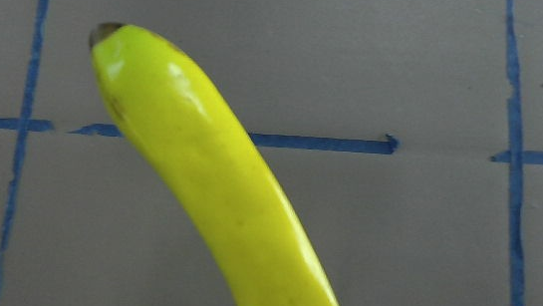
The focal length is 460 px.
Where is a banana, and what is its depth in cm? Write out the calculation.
Pixel: (166, 107)
Edge pixels: (195, 224), (275, 179)
Apparent size = sqrt((275 - 195)**2 + (224 - 179)**2) = 92 px
True size ~ 2.3 cm
Distance from the camera = focal length * true size / apparent size = 460 * 2.3 / 92 = 11.5 cm
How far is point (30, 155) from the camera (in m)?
0.371
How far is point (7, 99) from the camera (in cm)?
38.0
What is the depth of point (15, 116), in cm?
37.8
